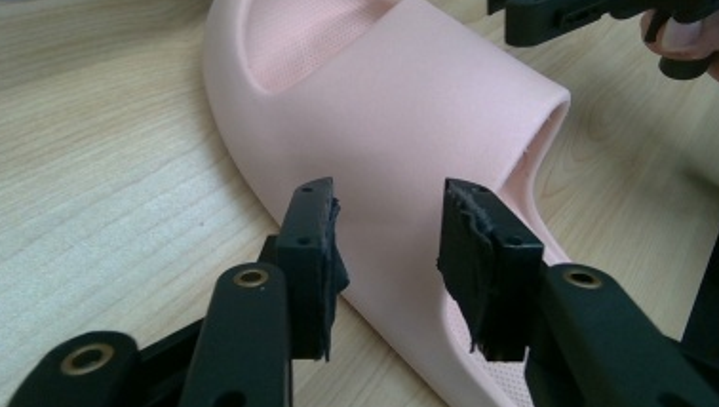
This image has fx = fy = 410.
The depth of the spot at (x=381, y=356) is 170 mm.
The depth of the broad strap seen at (x=402, y=113) is 136 mm.
The depth of the spot at (x=0, y=271) is 124 mm.
The depth of the spot at (x=215, y=240) is 156 mm.
The depth of the spot at (x=430, y=149) is 133 mm.
The depth of the spot at (x=522, y=88) is 139 mm.
The z-distance from the camera to the spot at (x=153, y=394) is 62 mm.
